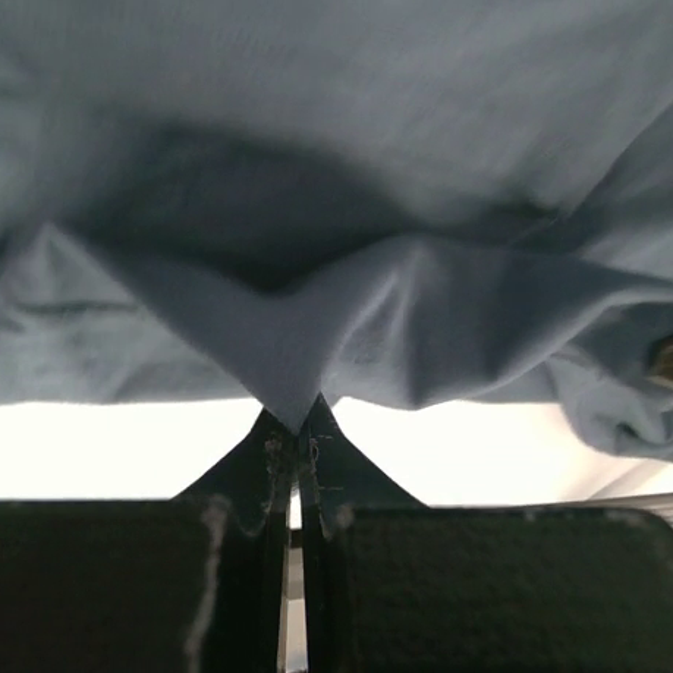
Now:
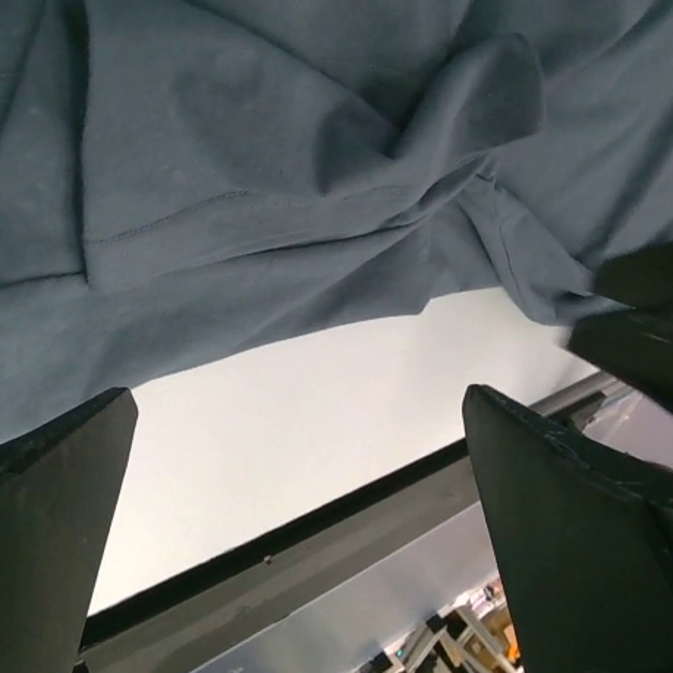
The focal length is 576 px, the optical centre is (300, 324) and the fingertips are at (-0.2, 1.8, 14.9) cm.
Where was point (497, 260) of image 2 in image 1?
[561, 389]
